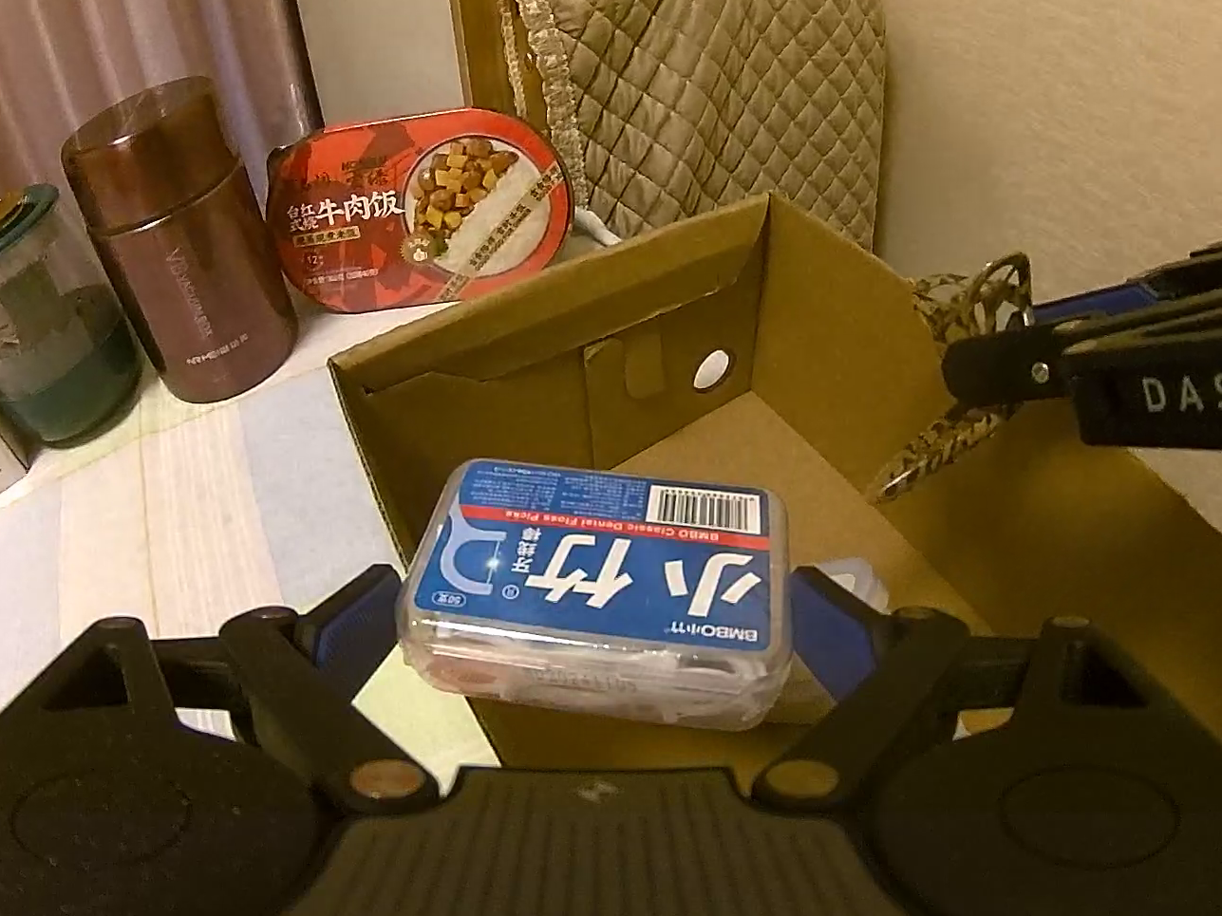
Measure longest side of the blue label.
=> Roughly 7.1 centimeters
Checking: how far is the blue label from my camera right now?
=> Roughly 14.9 centimeters
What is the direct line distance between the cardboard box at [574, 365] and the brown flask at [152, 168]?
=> Roughly 26.8 centimeters
